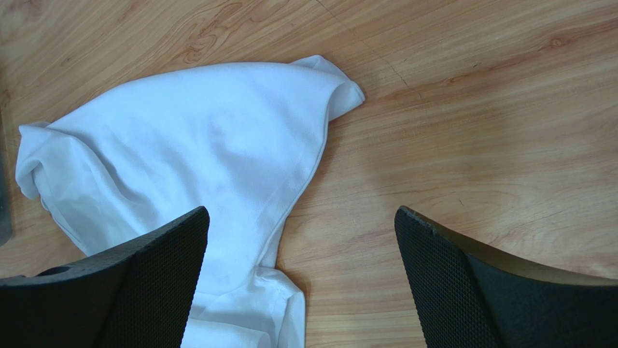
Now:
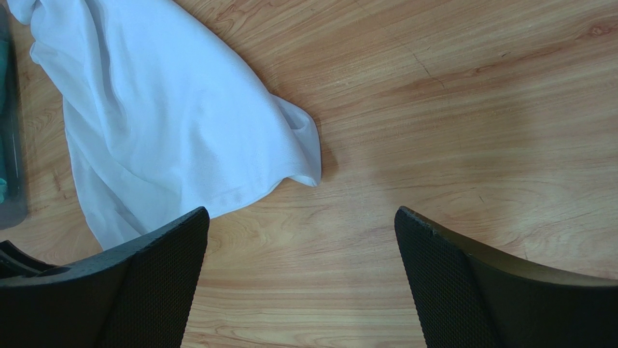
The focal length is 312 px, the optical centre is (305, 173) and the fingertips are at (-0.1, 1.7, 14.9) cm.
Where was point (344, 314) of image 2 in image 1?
[336, 320]
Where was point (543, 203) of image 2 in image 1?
[518, 204]
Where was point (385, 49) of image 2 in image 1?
[364, 61]
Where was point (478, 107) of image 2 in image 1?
[454, 115]
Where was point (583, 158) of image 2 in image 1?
[552, 160]
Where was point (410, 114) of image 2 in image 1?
[390, 124]
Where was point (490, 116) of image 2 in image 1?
[465, 124]
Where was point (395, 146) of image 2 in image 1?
[377, 154]
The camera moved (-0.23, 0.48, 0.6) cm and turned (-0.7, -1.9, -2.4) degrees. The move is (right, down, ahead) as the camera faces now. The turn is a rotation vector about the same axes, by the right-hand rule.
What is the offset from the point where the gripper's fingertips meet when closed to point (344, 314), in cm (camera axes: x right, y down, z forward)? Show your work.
Same point in image 1: (336, 320)
Lens distortion: small
With the camera's turn undone = (336, 320) rotated by (0.7, 1.9, 2.4) degrees = (340, 317)
Disparity in x = 340 − 344 = -4 px, too small to triangulate
Depth ≈ 24.6 cm
Right of the camera = (x − centre x) × depth ÷ focal length = (344 − 305) × 24.6 ÷ 312 = 3.1 cm
Down from the camera = (y − centre y) × depth ÷ focal length = (314 − 173) × 24.6 ÷ 312 = 11.1 cm
Offset = (right, down, depth) − fingertips = (3.1, 11.1, 24.6) − (-0.1, 1.7, 14.9) = (3.2, 9.4, 9.7) cm
Between the fingers? no
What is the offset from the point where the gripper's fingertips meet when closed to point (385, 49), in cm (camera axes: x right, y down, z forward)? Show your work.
Same point in image 1: (364, 61)
Lens distortion: small
With the camera's turn undone = (364, 61) rotated by (0.7, 1.9, 2.4) degrees = (380, 59)
Disparity in y = 59 − 49 = 10 px
Pixels from centre = 59 − 173 = -114 px
Depth = (focal length × move down − pixels from centre × move ahead) ÷ disparity = (312 × 0.48 − (-114) × 0.6) ÷ 10 = (149.76 − (-68.4)) ÷ 10 = 218.16 ÷ 10 = 21.8 cm
Right of the camera = (x − centre x) × depth ÷ focal length = (385 − 305) × 21.8 ÷ 312 = 5.6 cm
Down from the camera = (y − centre y) × depth ÷ focal length = (49 − 173) × 21.8 ÷ 312 = -8.7 cm
Offset = (right, down, depth) − fingertips = (5.6, -8.7, 21.8) − (-0.1, 1.7, 14.9) = (5.7, -10.4, 6.9) cm
Between the fingers? no
